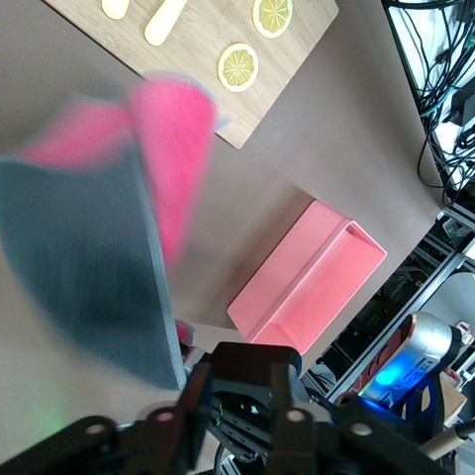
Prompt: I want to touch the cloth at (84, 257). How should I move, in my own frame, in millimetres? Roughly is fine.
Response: 105 left, 45 up, 83 forward

